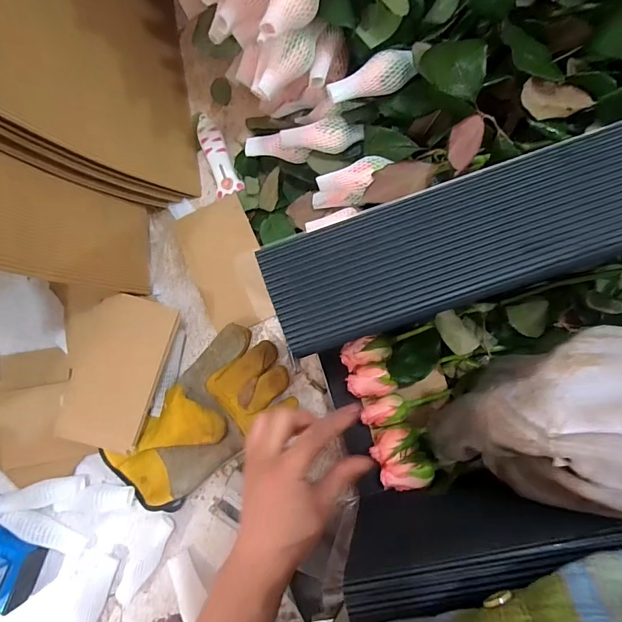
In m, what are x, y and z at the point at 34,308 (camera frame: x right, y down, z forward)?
(-0.316, -0.002, 0.456)

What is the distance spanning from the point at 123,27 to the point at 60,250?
245mm

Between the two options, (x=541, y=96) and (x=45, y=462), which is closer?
(x=541, y=96)

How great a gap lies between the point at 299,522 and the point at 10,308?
41.4 cm

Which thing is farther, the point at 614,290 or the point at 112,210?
the point at 112,210

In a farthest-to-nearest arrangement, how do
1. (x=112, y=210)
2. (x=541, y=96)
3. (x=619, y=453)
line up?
(x=112, y=210) > (x=541, y=96) > (x=619, y=453)

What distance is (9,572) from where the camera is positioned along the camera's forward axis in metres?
0.382

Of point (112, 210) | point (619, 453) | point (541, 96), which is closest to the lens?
point (619, 453)

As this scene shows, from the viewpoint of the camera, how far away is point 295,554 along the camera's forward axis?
28.2 cm

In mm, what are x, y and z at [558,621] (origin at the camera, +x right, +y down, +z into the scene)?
(89, 112, 144)

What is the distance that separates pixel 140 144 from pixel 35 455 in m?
0.340

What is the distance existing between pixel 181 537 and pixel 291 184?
14.87 inches

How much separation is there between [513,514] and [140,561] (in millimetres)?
348

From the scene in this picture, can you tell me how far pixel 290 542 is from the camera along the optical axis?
0.281 m

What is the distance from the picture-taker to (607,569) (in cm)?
17.0

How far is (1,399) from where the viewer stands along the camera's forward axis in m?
0.419

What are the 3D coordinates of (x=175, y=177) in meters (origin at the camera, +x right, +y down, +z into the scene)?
(-0.145, -0.143, 0.428)

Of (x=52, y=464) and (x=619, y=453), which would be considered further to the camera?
(x=52, y=464)

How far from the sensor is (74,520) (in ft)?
1.349

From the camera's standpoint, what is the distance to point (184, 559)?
15.43 inches

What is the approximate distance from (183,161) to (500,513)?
0.452 m

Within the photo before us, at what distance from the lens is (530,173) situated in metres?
0.206

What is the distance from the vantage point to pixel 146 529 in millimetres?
398
